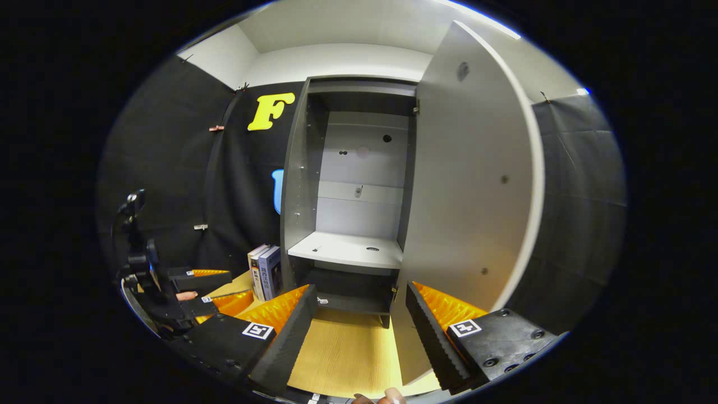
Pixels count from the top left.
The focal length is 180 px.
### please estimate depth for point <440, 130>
28.0 centimeters

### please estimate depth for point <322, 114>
59.1 centimeters

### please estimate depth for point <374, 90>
42.9 centimeters

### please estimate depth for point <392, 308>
45.1 centimeters

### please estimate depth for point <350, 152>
69.2 centimeters

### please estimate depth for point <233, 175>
79.4 centimeters

